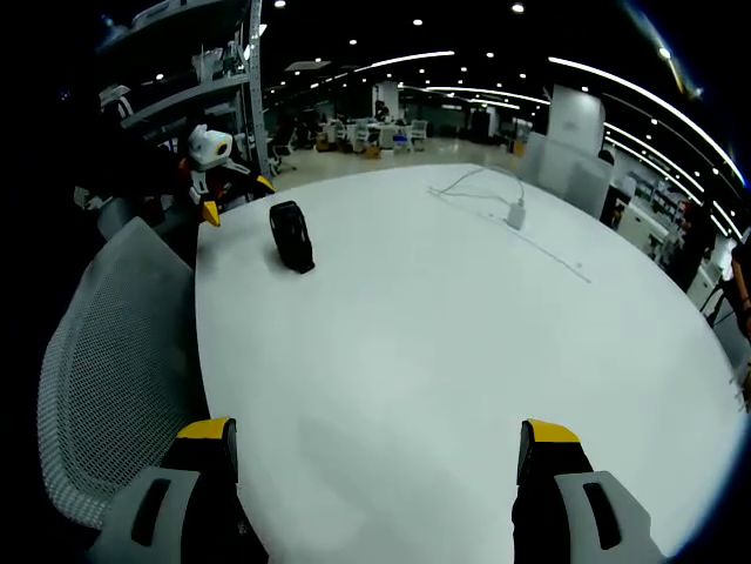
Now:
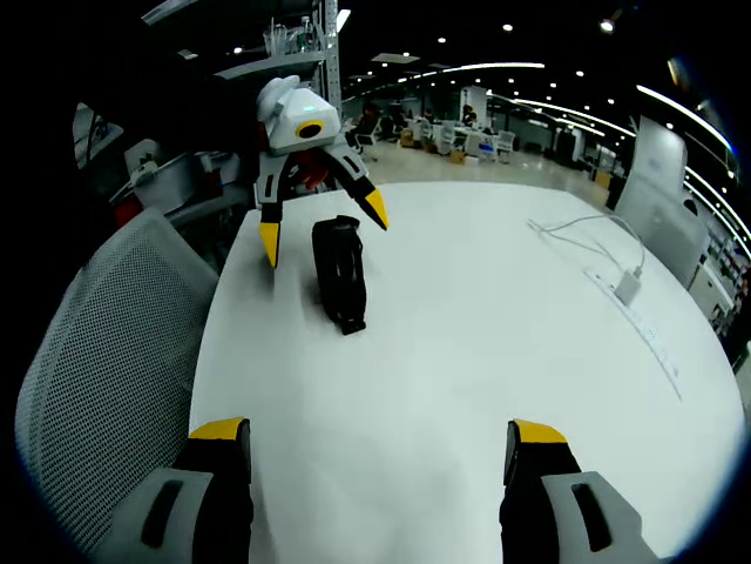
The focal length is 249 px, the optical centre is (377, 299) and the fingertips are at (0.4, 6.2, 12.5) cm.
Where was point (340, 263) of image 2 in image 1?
[294, 225]
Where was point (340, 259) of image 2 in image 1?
[294, 222]
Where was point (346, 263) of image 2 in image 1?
[297, 225]
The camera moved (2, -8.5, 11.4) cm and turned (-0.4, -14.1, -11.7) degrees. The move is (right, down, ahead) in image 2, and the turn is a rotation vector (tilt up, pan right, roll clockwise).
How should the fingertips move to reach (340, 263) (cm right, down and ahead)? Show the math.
Match in image 1: (294, 225)
Lens distortion: too large to triangulate
Depth: about 22.2 cm
Right of the camera = (x - centre x) * depth / focal length = (340 - 377) * 22.2 / 249 = -3.3 cm
Down from the camera = (y - centre y) * depth / focal length = (263 - 299) * 22.2 / 249 = -3.2 cm
Offset = (right, down, depth) - fingertips = (-3.3, -3.2, 22.2) - (0.4, 6.2, 12.5) = (-3.7, -9.4, 9.7) cm
Between the fingers? no
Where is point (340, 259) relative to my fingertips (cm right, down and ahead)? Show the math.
Match in image 1: (294, 222)
Lens distortion: too large to triangulate
Depth: about 22.1 cm
Right of the camera: about -3.3 cm
Down from the camera: about -3.7 cm
Offset = (right, down, depth) - fingertips = (-3.3, -3.7, 22.1) - (0.4, 6.2, 12.5) = (-3.7, -9.9, 9.6) cm
Between the fingers? no
